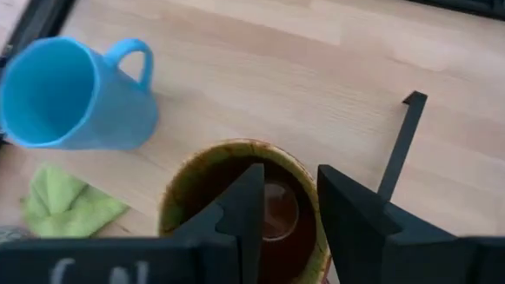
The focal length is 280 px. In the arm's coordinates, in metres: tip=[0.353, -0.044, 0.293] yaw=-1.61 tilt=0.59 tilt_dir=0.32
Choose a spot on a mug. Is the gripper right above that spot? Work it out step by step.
Mug: at (74, 105)
Where the gripper would land: (326, 178)
Gap right in the picture ≈ -0.228 m
Gap up in the picture ≈ 0.067 m
Picture right, in the arm's axes = (cos(yaw), sin(yaw)) = (cos(-1.61), sin(-1.61)) = (-0.039, -0.999)
Picture up, in the arm's axes = (-sin(yaw), cos(yaw)) = (0.999, -0.039)
Move = gap right · picture right + gap up · picture up = -0.228 · (-0.039, -0.999) + 0.067 · (0.999, -0.039) = (0.076, 0.225) m
Goal = tip + move = (0.353, -0.044) + (0.076, 0.225) = (0.429, 0.181) m
Distance to move = √(0.076² + 0.225²) = 0.237 m
Lined up (within 0.02 m)? 0.237 ≥ 0.02, so no
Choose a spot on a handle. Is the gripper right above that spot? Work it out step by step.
Handle: at (129, 45)
Where the gripper would land: (326, 178)
Gap right in the picture ≈ -0.142 m
Gap up in the picture ≈ 0.103 m
Picture right, in the arm's axes = (cos(yaw), sin(yaw)) = (cos(-1.61), sin(-1.61)) = (-0.039, -0.999)
Picture up, in the arm's axes = (-sin(yaw), cos(yaw)) = (0.999, -0.039)
Move = gap right · picture right + gap up · picture up = -0.142 · (-0.039, -0.999) + 0.103 · (0.999, -0.039) = (0.108, 0.138) m
Goal = tip + move = (0.353, -0.044) + (0.108, 0.138) = (0.461, 0.094) m
Distance to move = √(0.108² + 0.138²) = 0.175 m
Lined up (within 0.02 m)? 0.175 ≥ 0.02, so no
